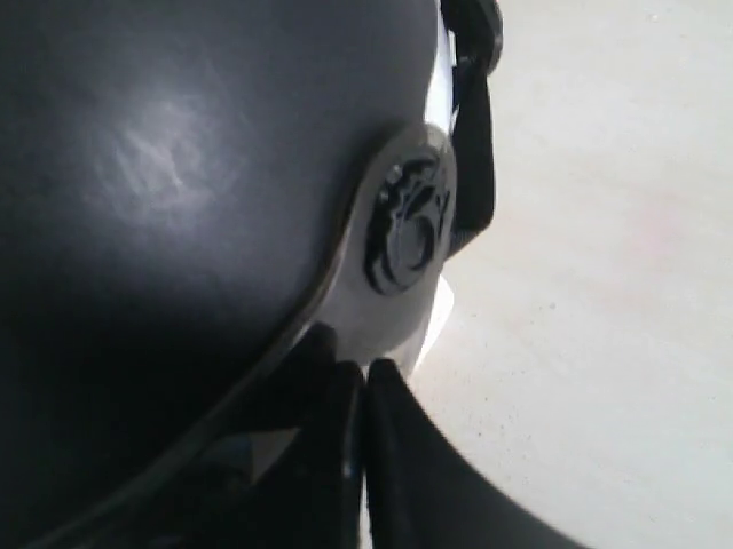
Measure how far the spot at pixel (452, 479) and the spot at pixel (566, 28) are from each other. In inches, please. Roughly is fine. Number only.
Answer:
20
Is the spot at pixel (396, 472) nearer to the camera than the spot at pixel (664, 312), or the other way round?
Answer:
spot at pixel (396, 472)
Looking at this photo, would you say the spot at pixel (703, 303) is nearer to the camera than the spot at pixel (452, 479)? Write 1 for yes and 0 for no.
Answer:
0
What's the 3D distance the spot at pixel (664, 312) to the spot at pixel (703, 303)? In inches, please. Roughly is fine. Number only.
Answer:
1
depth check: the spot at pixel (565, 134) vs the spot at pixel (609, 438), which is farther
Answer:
spot at pixel (565, 134)
